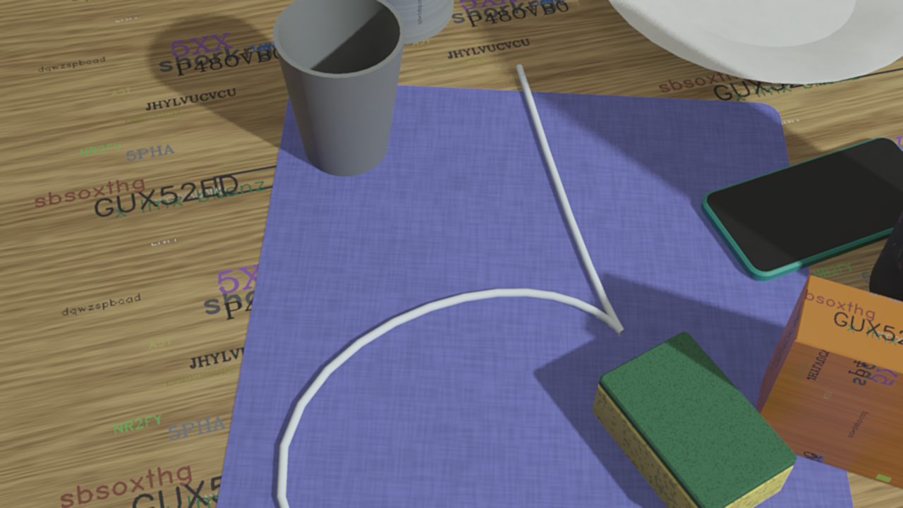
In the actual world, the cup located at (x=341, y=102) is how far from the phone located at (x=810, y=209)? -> It comes to 287 millimeters.
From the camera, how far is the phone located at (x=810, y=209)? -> 707 millimeters from the camera.
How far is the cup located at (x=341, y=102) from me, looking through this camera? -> Close to 661 millimeters.
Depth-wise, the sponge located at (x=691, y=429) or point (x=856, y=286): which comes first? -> The sponge located at (x=691, y=429) sits closer.
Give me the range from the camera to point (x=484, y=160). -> Roughly 734 millimeters.
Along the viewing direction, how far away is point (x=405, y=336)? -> The camera is 652 millimeters from point (x=405, y=336).
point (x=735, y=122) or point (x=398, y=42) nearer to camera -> Point (x=398, y=42) is closest.
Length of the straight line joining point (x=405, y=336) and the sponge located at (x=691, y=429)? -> Around 165 millimeters.
